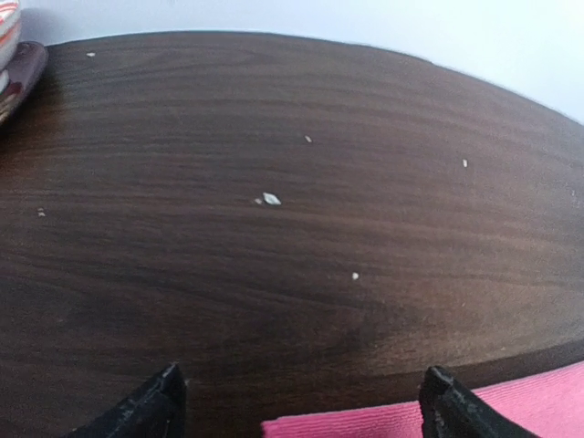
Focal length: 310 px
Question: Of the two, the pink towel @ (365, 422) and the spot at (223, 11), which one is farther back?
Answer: spot at (223, 11)

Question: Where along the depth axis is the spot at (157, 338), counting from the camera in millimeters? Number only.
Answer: 112

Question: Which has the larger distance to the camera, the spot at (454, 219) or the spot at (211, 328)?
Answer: spot at (454, 219)

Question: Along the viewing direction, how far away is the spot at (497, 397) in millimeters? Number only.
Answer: 111

